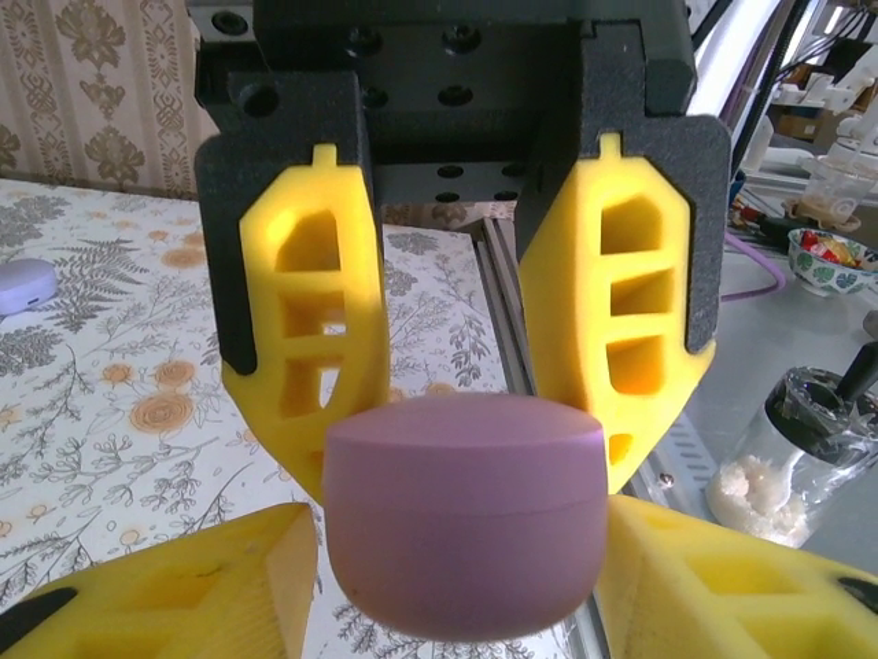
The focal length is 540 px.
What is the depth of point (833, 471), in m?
0.301
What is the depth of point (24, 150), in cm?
64.3
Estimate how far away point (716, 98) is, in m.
0.343
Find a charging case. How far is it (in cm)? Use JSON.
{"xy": [467, 522], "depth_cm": 5.8}
